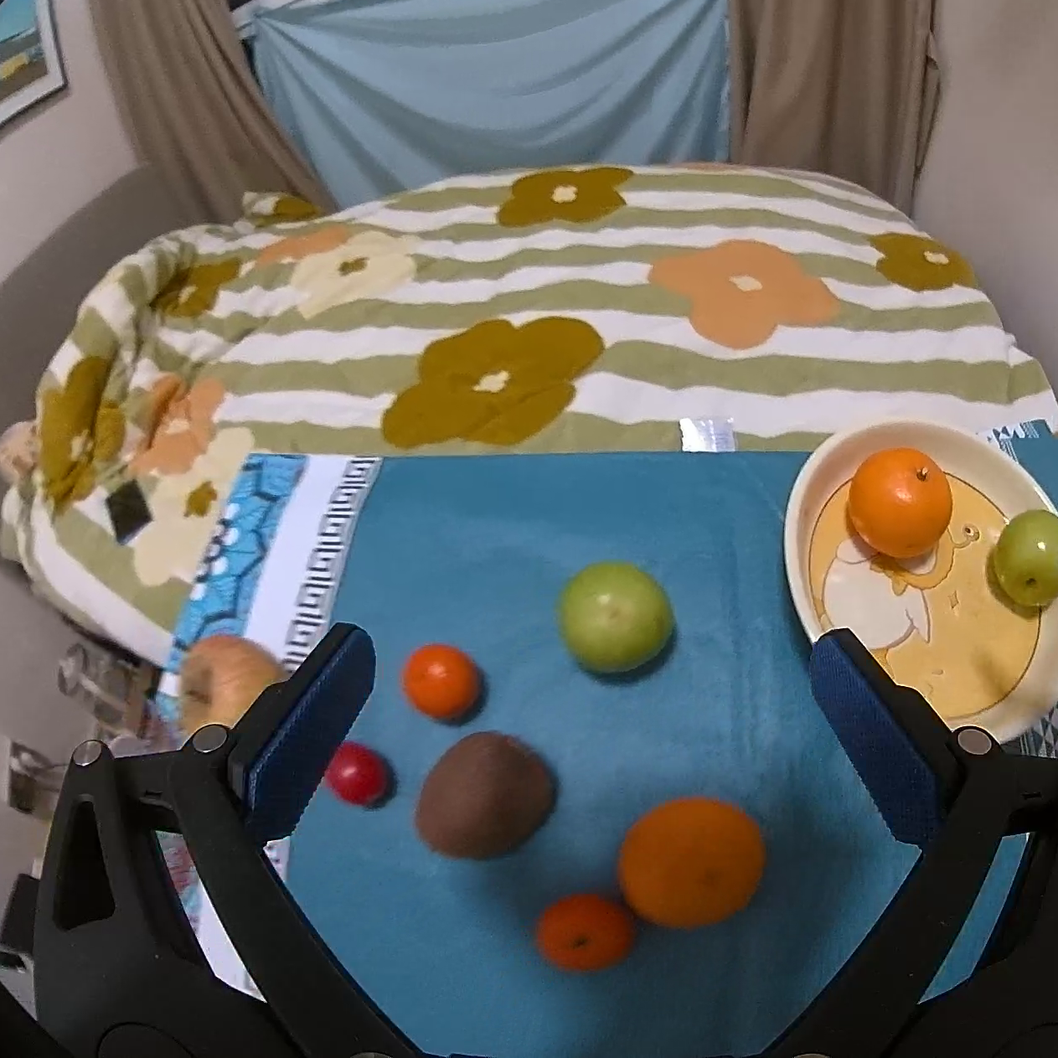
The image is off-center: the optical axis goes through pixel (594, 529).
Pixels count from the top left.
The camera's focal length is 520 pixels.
<question>Locate the apple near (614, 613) in 3D relative to the camera. Output x, y, z in metres, where the axes are x right, y down, z forward.</question>
<answer>(0.008, 0.055, 0.212)</answer>
